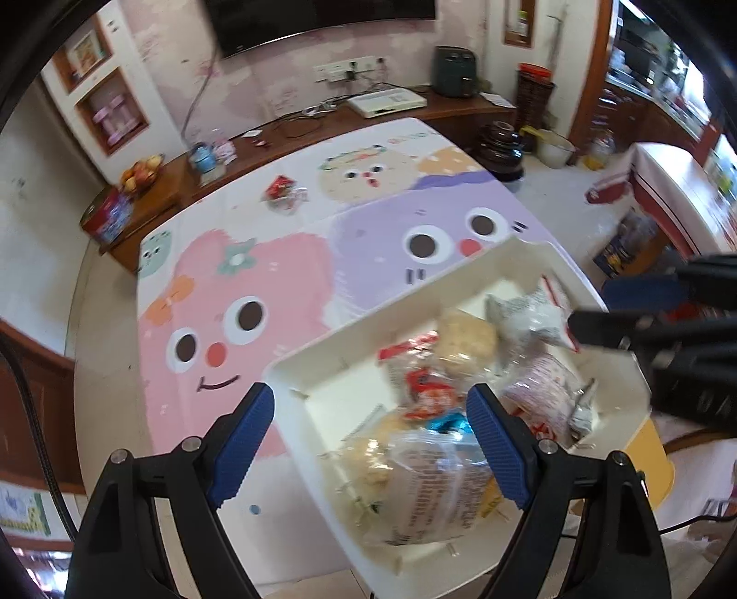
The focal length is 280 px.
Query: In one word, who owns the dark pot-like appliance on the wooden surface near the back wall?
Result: Unknown
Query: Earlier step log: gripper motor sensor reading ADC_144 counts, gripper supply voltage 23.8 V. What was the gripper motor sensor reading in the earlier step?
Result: The gripper motor sensor reading was ADC_144 counts.
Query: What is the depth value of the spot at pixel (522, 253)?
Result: approx. 0.285m
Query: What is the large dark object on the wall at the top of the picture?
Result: It looks like a flat-screen television.
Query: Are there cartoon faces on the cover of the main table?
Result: Yes, the table cover has cartoon faces on it.
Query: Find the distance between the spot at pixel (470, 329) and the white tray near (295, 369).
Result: approx. 0.172m
